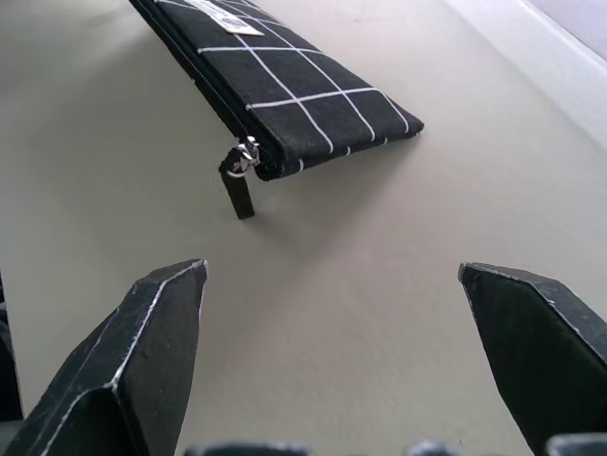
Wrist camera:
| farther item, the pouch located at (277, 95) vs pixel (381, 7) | pixel (381, 7) |
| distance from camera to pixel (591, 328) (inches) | 2.5 |
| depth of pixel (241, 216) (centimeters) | 20.9 |
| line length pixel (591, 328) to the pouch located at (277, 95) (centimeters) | 14.7 |
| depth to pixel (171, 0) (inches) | 7.8 |
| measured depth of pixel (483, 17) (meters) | 0.266 |
